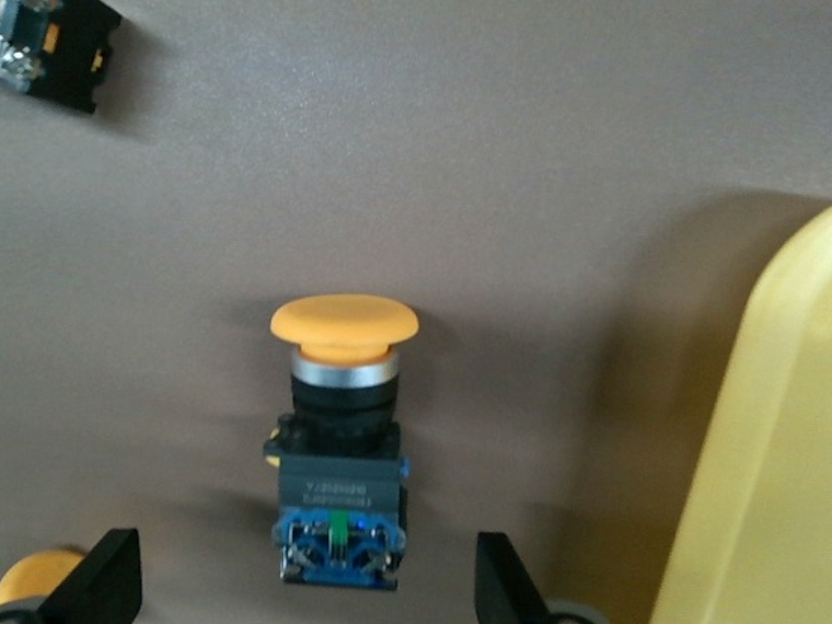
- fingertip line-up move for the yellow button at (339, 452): 7 millimetres right, 29 millimetres up.
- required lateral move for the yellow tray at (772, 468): Right.
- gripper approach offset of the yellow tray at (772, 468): 9 millimetres.
